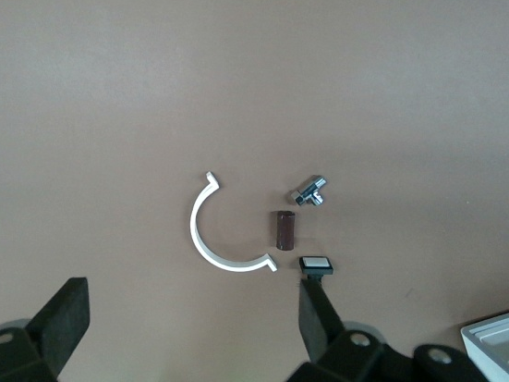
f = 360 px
Along the line the hand is pointing, how far ahead of the fingertips does the small metal fitting at <307, 194> lie? A rough figure will do. Say it as you would aloud.
Seventeen inches
Does the small metal fitting at <307, 194> appear on the left or right relative to the tool tip?
Right
